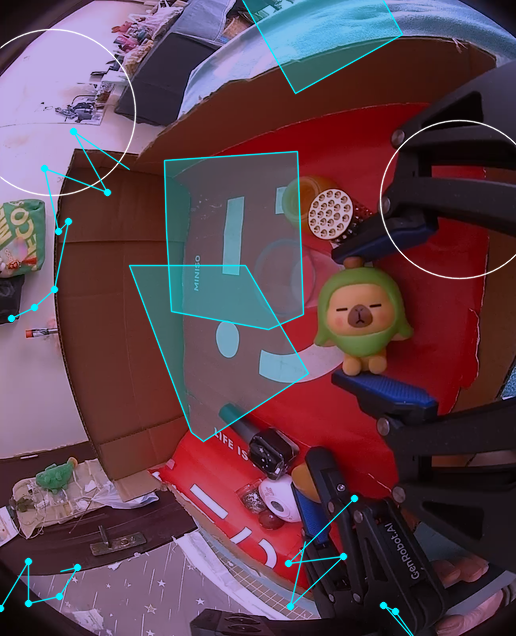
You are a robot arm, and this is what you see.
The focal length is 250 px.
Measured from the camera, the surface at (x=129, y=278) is 20.0 centimeters away.
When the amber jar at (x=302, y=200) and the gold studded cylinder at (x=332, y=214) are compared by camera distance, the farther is the amber jar.
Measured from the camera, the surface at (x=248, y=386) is 19.6 centimeters away.
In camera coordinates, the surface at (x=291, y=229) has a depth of 15.5 centimeters.
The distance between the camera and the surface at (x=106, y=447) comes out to 19.8 centimeters.
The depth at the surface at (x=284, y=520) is 16.1 centimeters.
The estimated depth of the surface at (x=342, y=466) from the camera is 14.3 centimeters.
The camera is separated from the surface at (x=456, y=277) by 9.2 centimeters.
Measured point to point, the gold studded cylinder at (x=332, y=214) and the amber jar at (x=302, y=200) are 3.0 centimeters apart.
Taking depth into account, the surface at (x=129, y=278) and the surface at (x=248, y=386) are 15.0 centimeters apart.
